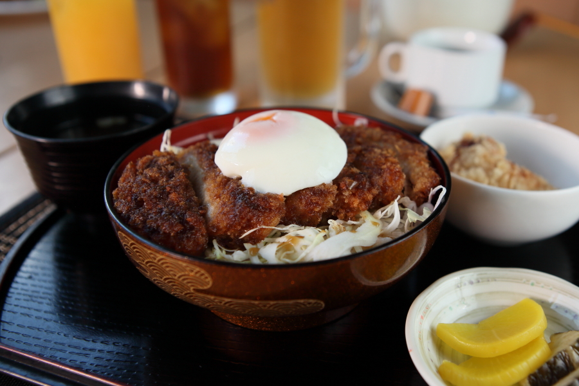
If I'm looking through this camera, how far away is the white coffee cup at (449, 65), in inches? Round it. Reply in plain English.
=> From where the picture was taken, the white coffee cup at (449, 65) is about 19 inches away.
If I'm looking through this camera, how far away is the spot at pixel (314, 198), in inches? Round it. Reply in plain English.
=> From where the picture was taken, the spot at pixel (314, 198) is about 12 inches away.
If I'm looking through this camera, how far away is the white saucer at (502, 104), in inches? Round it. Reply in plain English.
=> From where the picture was taken, the white saucer at (502, 104) is about 20 inches away.
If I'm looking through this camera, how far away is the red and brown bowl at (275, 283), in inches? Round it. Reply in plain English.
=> From where the picture was taken, the red and brown bowl at (275, 283) is about 10 inches away.
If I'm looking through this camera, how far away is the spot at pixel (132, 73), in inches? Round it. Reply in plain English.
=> From where the picture was taken, the spot at pixel (132, 73) is about 21 inches away.
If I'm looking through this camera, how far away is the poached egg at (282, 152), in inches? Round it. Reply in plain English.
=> From where the picture was taken, the poached egg at (282, 152) is about 12 inches away.
